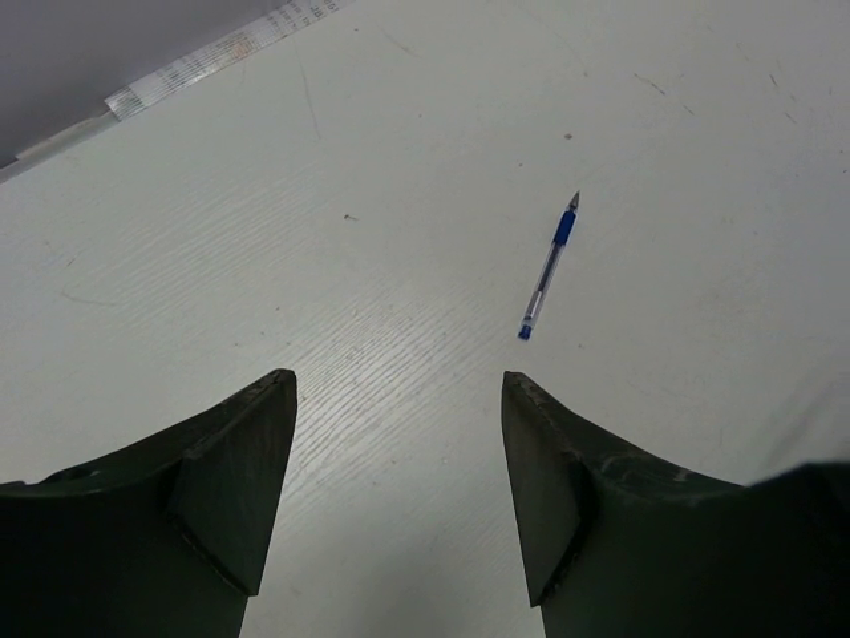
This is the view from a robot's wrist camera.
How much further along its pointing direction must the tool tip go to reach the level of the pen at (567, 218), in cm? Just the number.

25.2

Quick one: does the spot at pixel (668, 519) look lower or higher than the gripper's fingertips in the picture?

lower

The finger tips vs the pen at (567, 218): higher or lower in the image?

lower

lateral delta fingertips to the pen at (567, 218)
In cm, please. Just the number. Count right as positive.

12.7

